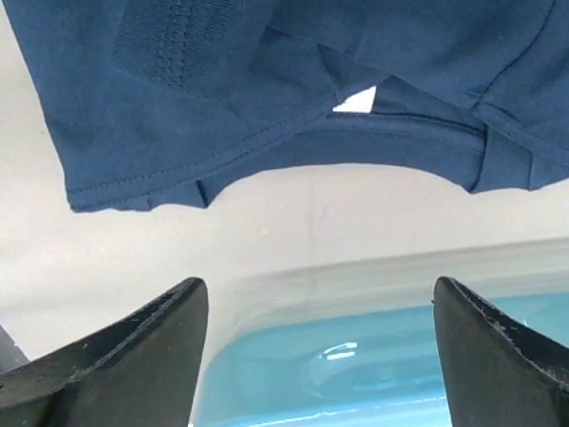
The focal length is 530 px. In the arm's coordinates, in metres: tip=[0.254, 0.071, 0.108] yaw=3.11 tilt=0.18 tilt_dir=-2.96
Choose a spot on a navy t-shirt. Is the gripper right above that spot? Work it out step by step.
Navy t-shirt: at (537, 35)
Spot straight below the gripper: (285, 116)
Offset right in the picture ≈ 0.098 m
Offset up in the picture ≈ 0.024 m
Picture right, in the arm's axes = (cos(yaw), sin(yaw)) = (cos(3.11), sin(3.11)) = (-1.000, 0.032)
Picture up, in the arm's axes = (-sin(yaw), cos(yaw)) = (-0.032, -1.000)
Move = offset right × picture right + offset up × picture up = 0.098 × (-1.000, 0.032) + 0.024 × (-0.032, -1.000) = (-0.099, -0.021) m
Goal = tip + move = (0.254, 0.071) + (-0.099, -0.021) = (0.155, 0.050) m
Distance to move = √((-0.099)² + (-0.021)²) = 0.101 m
Lined up (within 0.02 m)? 0.101 ≥ 0.02, so no
